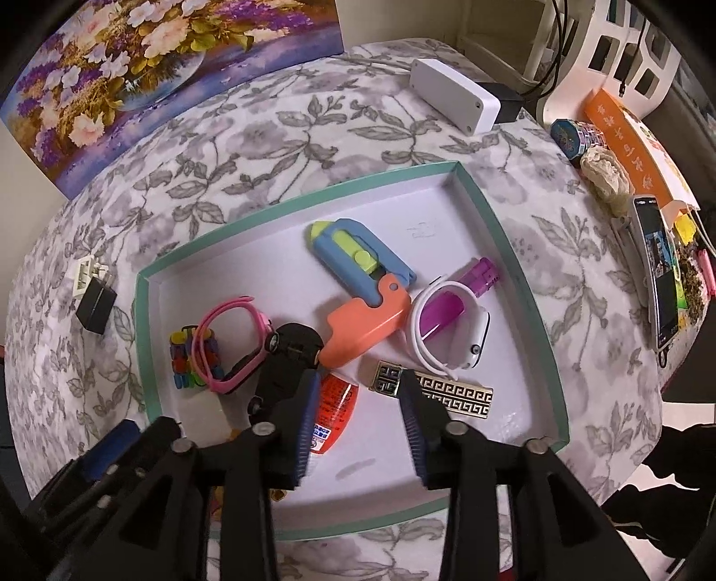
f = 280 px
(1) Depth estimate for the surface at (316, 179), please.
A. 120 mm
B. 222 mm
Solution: B. 222 mm
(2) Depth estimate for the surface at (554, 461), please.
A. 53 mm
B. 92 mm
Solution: A. 53 mm
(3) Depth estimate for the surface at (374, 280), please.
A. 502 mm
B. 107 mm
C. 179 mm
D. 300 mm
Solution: C. 179 mm
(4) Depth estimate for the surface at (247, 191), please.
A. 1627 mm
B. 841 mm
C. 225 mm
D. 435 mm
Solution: C. 225 mm
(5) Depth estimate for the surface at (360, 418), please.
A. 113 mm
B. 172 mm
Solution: B. 172 mm
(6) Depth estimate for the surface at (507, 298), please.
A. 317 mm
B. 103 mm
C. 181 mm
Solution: C. 181 mm
